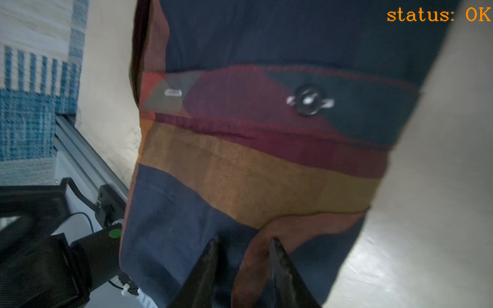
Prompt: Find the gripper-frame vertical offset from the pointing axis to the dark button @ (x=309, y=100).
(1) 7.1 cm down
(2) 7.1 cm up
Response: 2

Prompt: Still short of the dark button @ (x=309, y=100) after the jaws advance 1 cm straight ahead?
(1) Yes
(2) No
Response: 1

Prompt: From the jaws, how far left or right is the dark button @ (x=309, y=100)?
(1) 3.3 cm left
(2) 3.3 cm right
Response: 2

